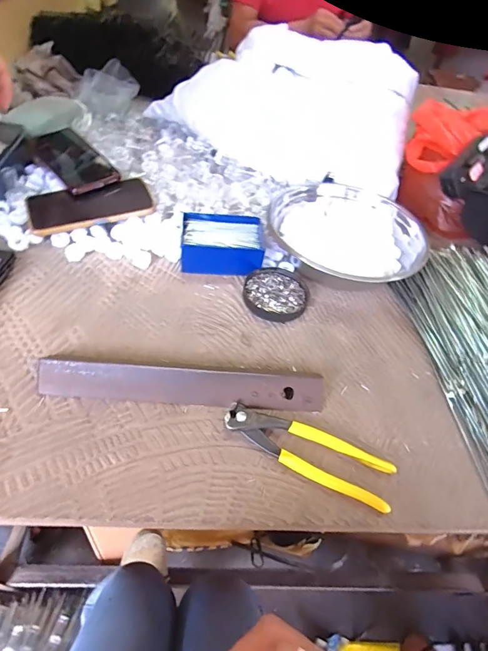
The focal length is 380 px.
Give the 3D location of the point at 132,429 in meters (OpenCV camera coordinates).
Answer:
(-0.107, 0.100, 0.369)

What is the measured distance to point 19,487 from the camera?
0.324 meters

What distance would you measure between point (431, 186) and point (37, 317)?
64.0 centimetres

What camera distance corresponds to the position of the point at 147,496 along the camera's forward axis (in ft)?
1.088

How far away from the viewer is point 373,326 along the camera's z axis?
50.2 cm

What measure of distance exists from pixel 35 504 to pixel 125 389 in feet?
0.398

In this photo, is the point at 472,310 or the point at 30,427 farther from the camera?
the point at 472,310

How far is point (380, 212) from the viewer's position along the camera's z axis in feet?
1.997

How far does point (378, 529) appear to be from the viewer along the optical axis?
0.341 meters

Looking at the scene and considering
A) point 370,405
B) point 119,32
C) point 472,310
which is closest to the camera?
point 370,405

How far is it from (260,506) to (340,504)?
74mm

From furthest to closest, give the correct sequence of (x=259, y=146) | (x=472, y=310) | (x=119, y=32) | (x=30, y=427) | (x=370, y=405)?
(x=119, y=32), (x=259, y=146), (x=472, y=310), (x=370, y=405), (x=30, y=427)

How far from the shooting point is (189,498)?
0.335 m

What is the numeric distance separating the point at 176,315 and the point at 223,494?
219 millimetres

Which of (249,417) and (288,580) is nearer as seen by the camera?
(249,417)

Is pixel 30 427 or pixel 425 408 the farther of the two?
pixel 425 408

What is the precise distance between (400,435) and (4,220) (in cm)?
57.3

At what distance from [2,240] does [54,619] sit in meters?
0.722

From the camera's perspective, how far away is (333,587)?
0.922 meters

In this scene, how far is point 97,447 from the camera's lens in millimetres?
354

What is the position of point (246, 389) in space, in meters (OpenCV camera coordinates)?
(0.002, 0.067, 0.401)

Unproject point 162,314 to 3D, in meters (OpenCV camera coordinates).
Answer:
(-0.100, -0.013, 0.472)

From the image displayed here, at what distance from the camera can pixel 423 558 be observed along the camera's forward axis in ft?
3.580
